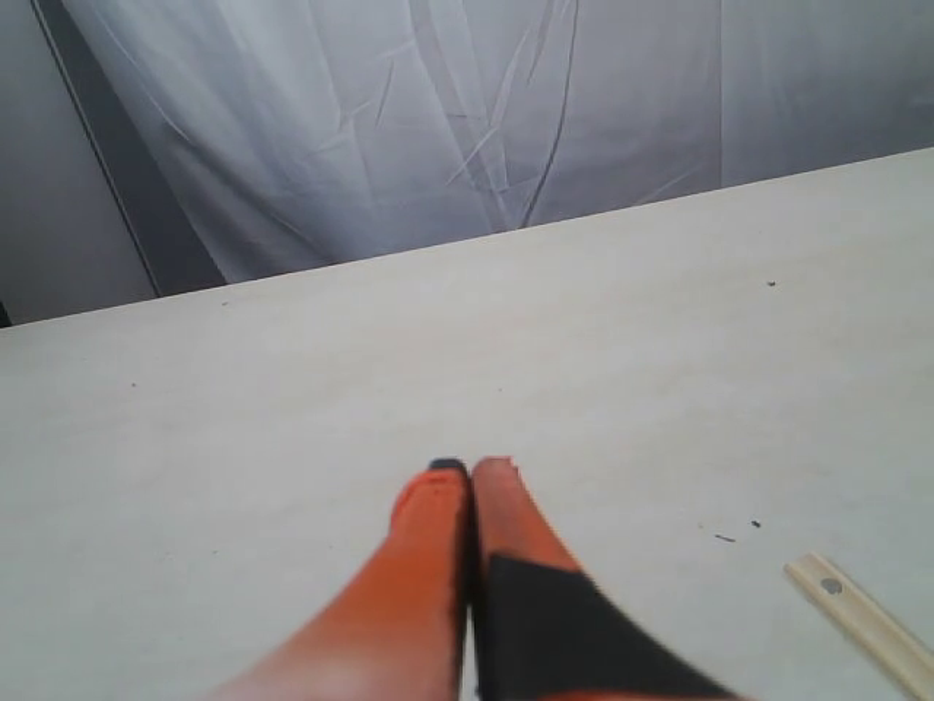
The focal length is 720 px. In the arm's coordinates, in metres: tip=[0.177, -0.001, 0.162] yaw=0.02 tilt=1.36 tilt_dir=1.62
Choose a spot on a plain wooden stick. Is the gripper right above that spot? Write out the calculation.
Plain wooden stick: pixel (899, 653)
Going straight down, the gripper lands: below the image
Gap right in the image ~ 0.142 m
Gap up in the image ~ 0.081 m
Image right, in the arm's axes = (cos(yaw), sin(yaw)) = (cos(0.02), sin(0.02)) = (1.000, 0.020)
Image up, in the arm's axes = (-sin(yaw), cos(yaw)) = (-0.020, 1.000)
Move = gap right * image right + gap up * image up = 0.142 * (1.000, 0.020) + 0.081 * (-0.020, 1.000) = (0.140, 0.084) m
Goal = tip + move = (0.177, -0.001) + (0.140, 0.084) = (0.317, 0.083) m
Distance to move = sqrt(0.140**2 + 0.084**2) = 0.163 m
Lined up (within 0.02 m)? 0.163 >= 0.02, so no
